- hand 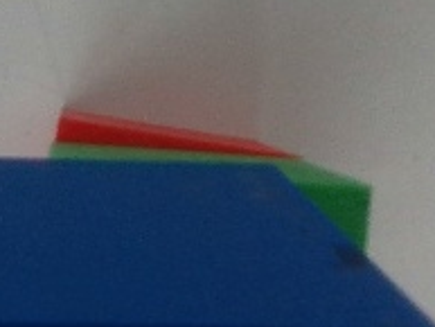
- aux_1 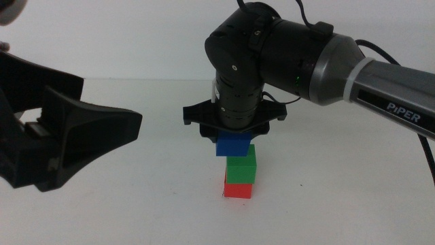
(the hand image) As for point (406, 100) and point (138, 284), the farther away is point (406, 100).
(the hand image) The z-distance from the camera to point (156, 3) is 9.8 inches.
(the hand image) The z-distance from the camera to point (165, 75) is 9.8 inches.
